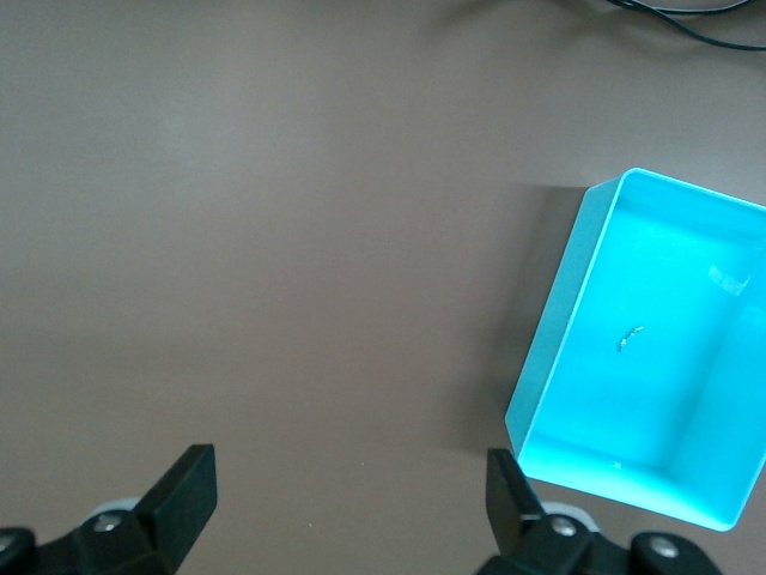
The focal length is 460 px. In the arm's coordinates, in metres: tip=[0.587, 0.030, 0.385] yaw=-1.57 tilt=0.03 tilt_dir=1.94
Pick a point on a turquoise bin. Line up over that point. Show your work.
Turquoise bin: pixel (563, 324)
Where the gripper would land: (383, 297)
Offset right in the picture ≈ 0.187 m
Offset up in the picture ≈ -0.018 m
Picture right, in the arm's axes = (cos(yaw), sin(yaw)) = (cos(-1.57), sin(-1.57)) = (0.001, -1.000)
Picture up, in the arm's axes = (-sin(yaw), cos(yaw)) = (1.000, 0.001)
Move = offset right × picture right + offset up × picture up = 0.187 × (0.001, -1.000) + (-0.018) × (1.000, 0.001) = (-0.018, -0.187) m
Target = tip + move = (0.587, 0.030) + (-0.018, -0.187) = (0.569, -0.157) m
Length of the move = √((-0.018)² + (-0.187)²) = 0.188 m
Lined up before moving (within 0.02 m)? 0.188 ≥ 0.02, so no
